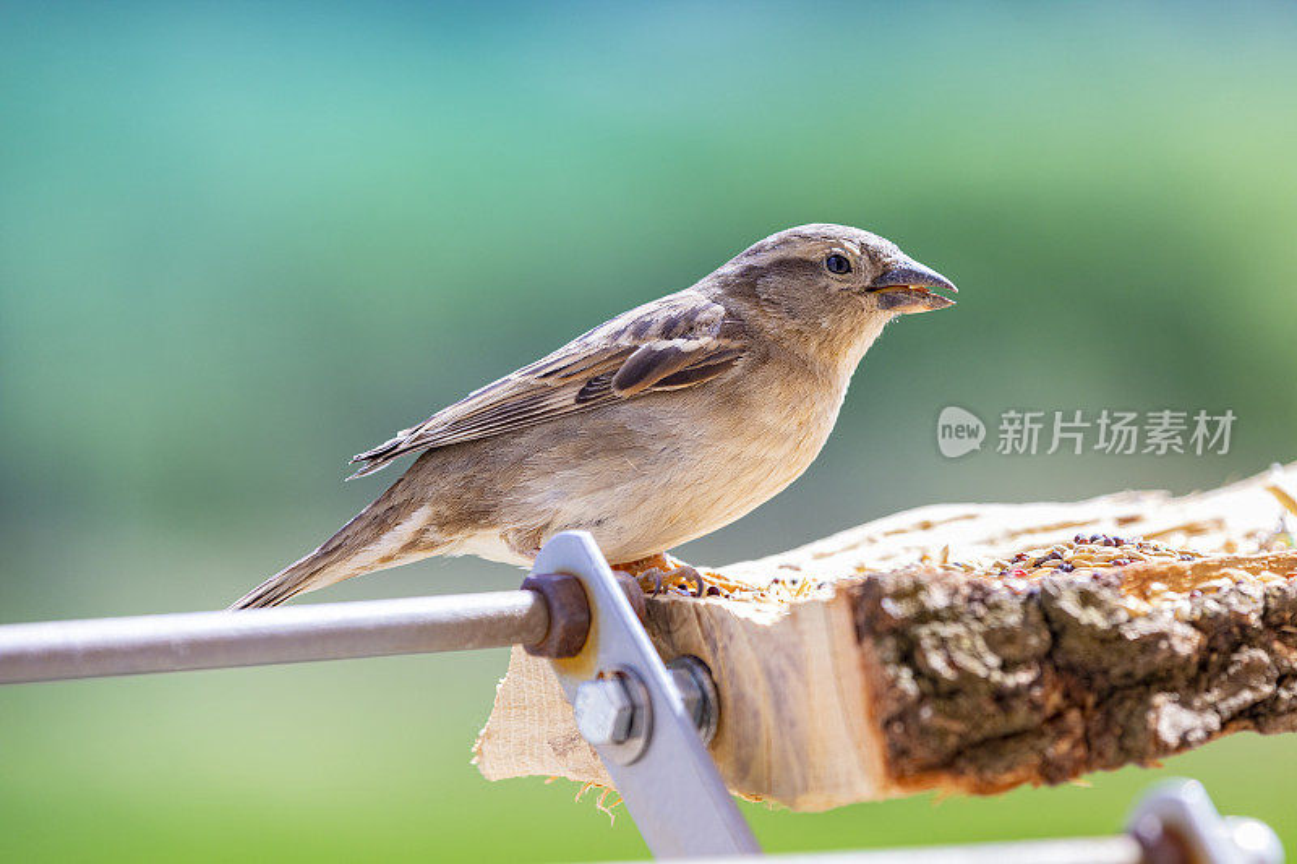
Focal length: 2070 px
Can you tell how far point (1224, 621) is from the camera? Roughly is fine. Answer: 28 cm.
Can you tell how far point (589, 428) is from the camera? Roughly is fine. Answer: 37 cm.
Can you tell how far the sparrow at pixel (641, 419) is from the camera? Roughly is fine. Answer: 36 cm.
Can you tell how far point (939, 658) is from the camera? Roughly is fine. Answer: 26 cm.
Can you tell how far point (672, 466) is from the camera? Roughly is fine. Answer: 36 cm.
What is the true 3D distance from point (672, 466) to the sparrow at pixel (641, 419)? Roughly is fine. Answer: 1 cm.
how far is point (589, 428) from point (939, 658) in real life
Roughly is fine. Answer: 12 cm.
